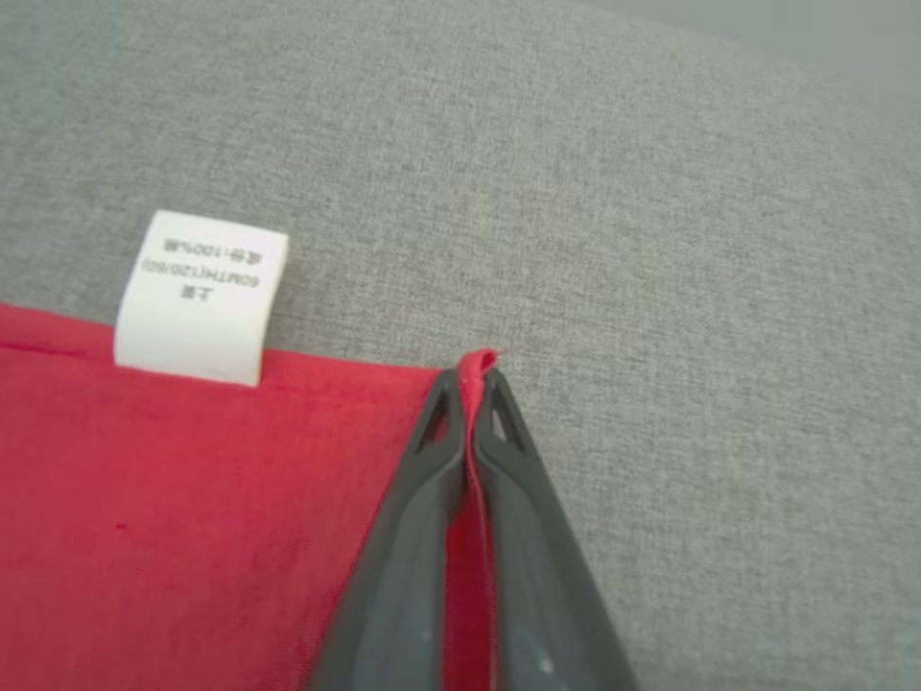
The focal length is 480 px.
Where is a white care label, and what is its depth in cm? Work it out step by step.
Pixel: (209, 262)
Edge pixels: (184, 375), (215, 220)
Span in the image = √((215 − 184)² + (375 − 220)²) = 158 px
True span ≈ 3.1 cm
Depth = focal length × true span / span in the image = 480 × 3.1 / 158 = 9.4 cm
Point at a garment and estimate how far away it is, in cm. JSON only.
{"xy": [103, 514], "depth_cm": 8.4}
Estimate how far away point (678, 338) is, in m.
0.118
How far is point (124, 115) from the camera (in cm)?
12.2
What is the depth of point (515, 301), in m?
0.115
